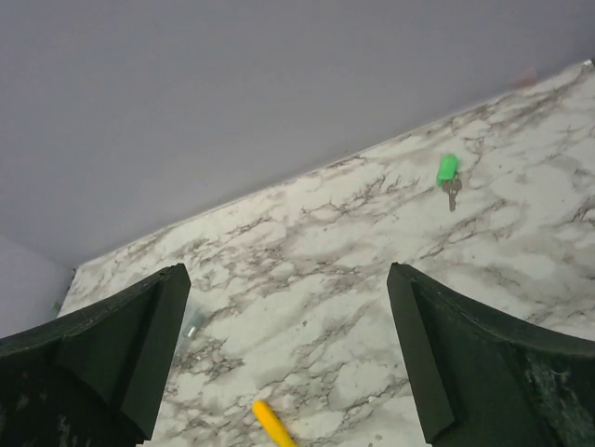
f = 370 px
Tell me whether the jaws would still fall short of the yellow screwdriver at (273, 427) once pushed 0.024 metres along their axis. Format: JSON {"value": false}
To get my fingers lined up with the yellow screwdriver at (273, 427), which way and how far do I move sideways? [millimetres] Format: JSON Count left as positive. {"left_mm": 25}
